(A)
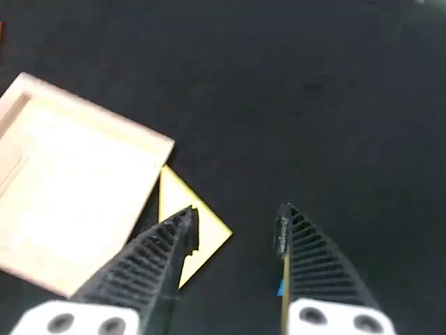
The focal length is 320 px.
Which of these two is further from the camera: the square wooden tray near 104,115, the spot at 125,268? The square wooden tray near 104,115 is the farther one.
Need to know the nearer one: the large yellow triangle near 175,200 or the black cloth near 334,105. The large yellow triangle, it seems.
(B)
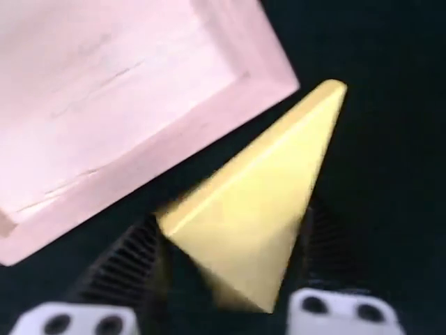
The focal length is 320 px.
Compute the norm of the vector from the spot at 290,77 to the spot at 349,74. I'd say 2.0 cm.
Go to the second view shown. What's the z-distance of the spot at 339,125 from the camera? Roughly 10.9 cm from the viewpoint.
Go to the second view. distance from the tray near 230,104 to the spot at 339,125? 3.9 cm
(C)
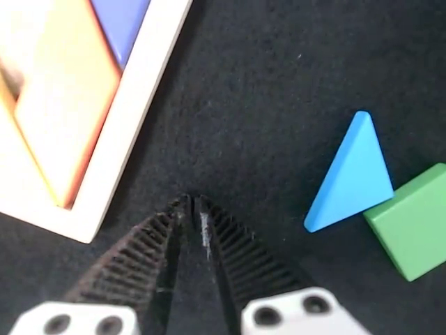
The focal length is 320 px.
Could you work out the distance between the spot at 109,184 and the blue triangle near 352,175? ~8.8 cm
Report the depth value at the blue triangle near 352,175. Depth: 11.7 cm.
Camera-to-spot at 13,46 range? 10.6 cm.
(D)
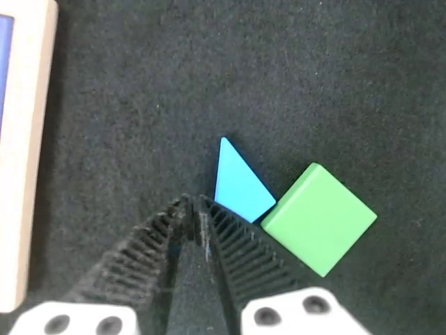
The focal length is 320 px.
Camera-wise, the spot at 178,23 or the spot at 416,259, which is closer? The spot at 178,23 sits closer.
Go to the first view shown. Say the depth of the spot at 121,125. 23.4 cm or so.
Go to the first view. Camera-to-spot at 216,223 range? Roughly 22.8 cm from the viewpoint.
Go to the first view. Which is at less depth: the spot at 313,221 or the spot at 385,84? The spot at 313,221, it seems.
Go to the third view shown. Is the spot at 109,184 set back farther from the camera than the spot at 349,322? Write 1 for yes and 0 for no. 1
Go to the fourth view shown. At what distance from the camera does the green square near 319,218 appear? That's 13.4 cm.
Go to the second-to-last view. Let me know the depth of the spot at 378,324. I'd say 14.5 cm.
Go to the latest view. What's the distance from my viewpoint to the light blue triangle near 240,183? Looks like 13.0 cm.
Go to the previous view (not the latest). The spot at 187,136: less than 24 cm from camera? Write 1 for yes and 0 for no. 1
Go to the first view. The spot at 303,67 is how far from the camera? Somewhere near 28.1 cm.
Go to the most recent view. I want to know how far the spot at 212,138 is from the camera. It's 13.4 cm away.
